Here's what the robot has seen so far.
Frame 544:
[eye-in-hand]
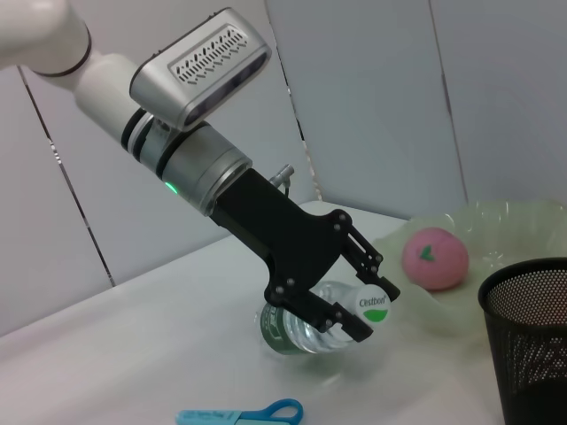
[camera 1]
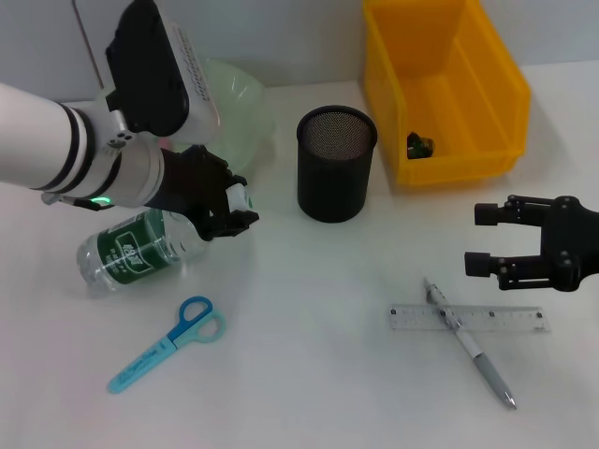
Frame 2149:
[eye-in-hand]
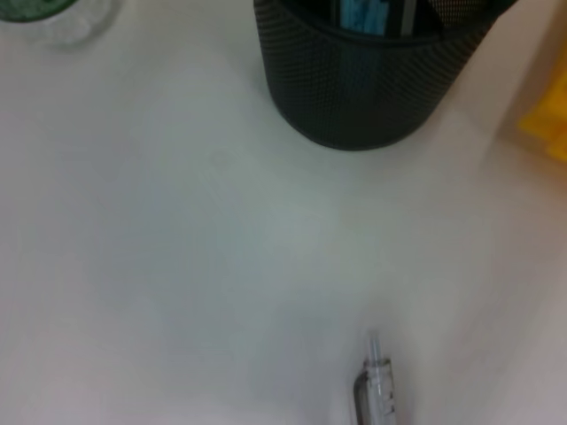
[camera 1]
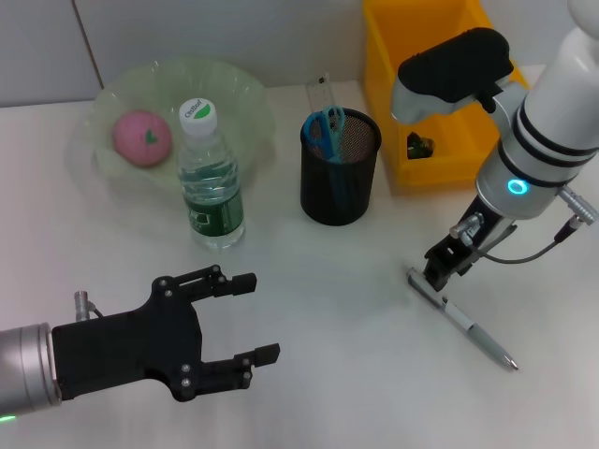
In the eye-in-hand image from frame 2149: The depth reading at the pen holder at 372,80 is 16.1 centimetres.
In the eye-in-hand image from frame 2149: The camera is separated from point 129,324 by 22.0 centimetres.
